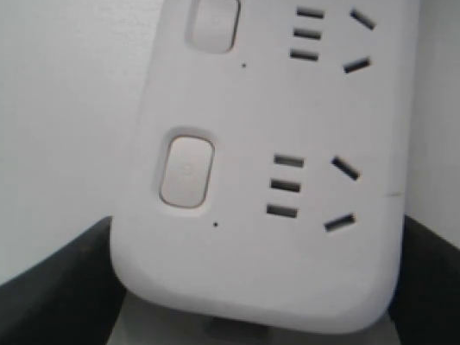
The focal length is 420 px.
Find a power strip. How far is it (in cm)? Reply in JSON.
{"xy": [259, 214], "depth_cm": 9.3}
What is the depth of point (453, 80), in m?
0.143
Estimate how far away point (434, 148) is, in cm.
13.7
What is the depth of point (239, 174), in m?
0.095
